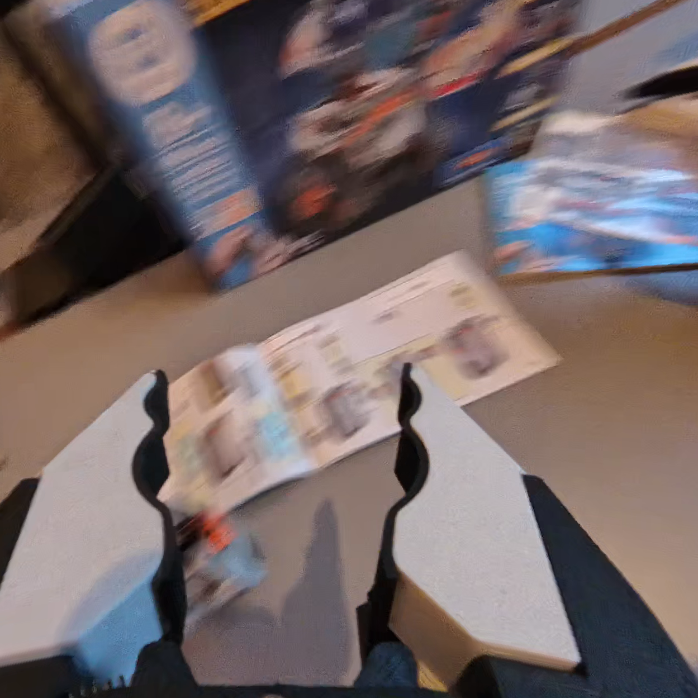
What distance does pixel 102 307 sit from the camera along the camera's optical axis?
0.43 meters

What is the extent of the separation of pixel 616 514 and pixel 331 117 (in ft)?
1.03

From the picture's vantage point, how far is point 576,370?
334 millimetres

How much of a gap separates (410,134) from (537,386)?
0.696ft

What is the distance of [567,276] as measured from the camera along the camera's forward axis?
37.8 cm

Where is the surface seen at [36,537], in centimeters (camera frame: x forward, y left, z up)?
(6.7, 5.3, -3.2)

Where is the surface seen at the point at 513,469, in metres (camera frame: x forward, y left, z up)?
(0.094, -0.033, -0.025)

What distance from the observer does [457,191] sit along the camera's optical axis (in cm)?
44.6

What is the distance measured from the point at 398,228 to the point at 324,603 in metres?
0.32

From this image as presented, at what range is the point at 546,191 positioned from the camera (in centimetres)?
42.2

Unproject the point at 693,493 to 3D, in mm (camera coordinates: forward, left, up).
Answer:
(282, -196, -87)

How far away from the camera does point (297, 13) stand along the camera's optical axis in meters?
0.28

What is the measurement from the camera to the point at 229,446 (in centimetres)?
31.6

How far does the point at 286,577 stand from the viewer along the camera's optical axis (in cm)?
27.5

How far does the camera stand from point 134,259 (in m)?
0.47

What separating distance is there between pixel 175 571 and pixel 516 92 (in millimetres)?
430
